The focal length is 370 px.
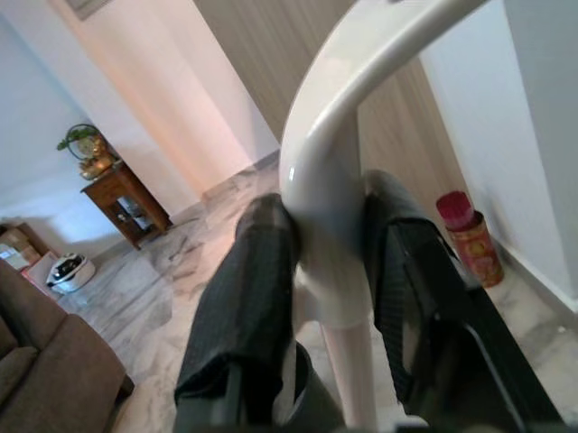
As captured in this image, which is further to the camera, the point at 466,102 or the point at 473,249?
the point at 473,249

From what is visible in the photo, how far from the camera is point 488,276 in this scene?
1.101 meters

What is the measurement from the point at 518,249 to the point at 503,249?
114 mm

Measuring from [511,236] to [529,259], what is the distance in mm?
74

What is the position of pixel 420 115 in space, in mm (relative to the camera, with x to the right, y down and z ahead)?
(383, -283, 1068)

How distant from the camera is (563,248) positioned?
78.8 centimetres

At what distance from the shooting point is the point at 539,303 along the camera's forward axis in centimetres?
99.4

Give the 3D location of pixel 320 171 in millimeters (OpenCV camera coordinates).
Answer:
(6, -8, 76)

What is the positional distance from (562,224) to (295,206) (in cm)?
88.0

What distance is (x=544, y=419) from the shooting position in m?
0.089

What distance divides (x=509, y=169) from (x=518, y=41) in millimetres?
325

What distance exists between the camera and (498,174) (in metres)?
0.896

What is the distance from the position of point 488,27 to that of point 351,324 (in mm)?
714

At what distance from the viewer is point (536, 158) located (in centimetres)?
70.9

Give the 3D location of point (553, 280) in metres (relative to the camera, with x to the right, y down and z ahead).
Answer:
(0.649, 0.169, 0.897)

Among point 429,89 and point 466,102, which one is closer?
point 466,102

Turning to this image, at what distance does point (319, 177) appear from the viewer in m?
0.077

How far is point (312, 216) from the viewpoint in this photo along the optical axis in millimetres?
84

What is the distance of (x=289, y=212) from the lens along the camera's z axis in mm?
85

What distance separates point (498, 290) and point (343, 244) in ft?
3.930
